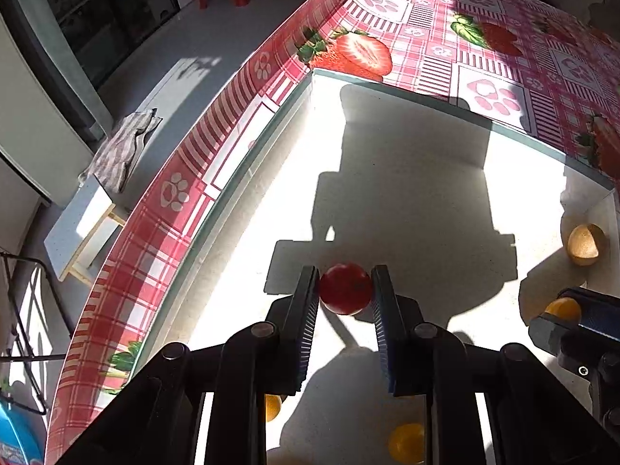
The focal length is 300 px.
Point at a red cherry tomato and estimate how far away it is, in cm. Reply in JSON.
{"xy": [346, 289], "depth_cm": 11.0}
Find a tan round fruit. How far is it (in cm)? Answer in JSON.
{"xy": [587, 241], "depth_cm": 12.4}
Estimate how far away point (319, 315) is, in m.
0.123
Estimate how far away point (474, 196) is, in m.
0.155
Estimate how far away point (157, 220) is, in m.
0.115
